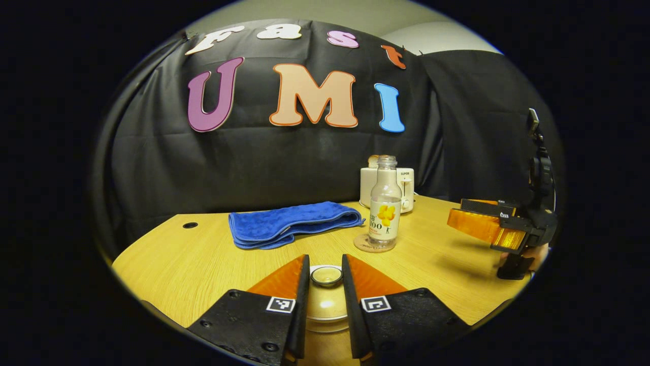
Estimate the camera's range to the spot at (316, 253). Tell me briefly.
It's 288 mm away.
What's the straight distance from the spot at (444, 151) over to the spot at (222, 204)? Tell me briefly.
Close to 1158 mm.
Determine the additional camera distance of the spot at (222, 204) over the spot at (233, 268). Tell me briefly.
Approximately 312 mm.
